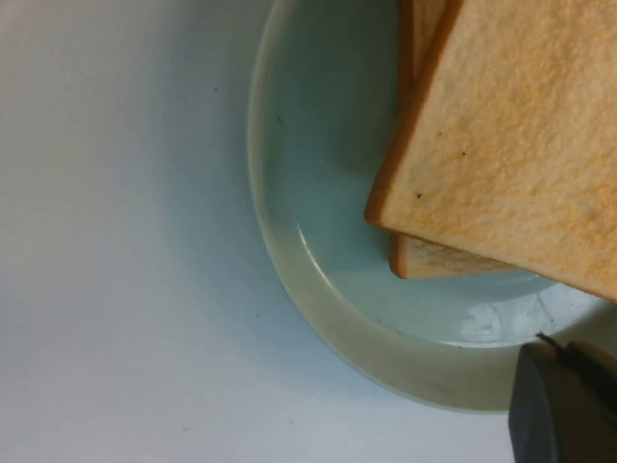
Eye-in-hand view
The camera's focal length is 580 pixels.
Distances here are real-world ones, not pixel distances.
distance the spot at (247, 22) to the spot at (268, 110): 1.0in.
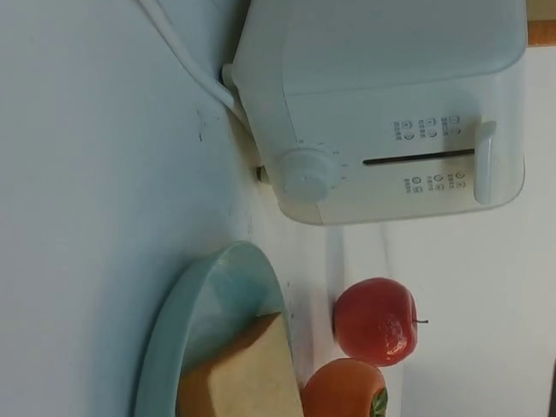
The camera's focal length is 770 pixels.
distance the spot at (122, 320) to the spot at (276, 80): 5.7in.
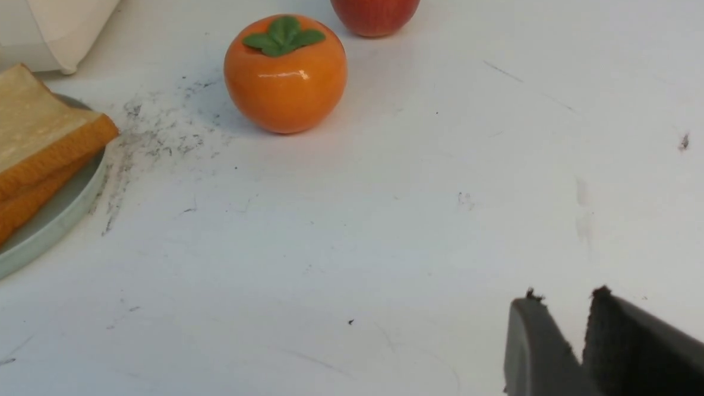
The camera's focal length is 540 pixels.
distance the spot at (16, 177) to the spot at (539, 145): 12.0in.
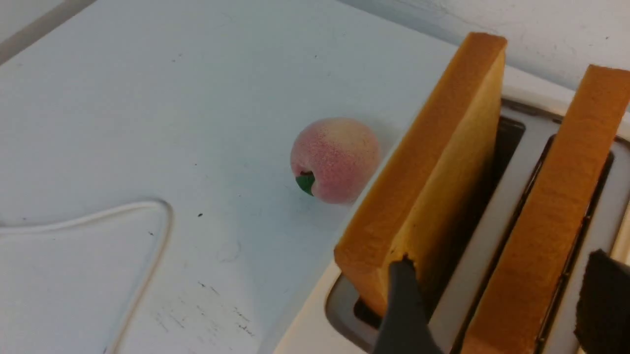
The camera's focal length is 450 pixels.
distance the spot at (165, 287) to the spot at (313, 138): 7.3in.
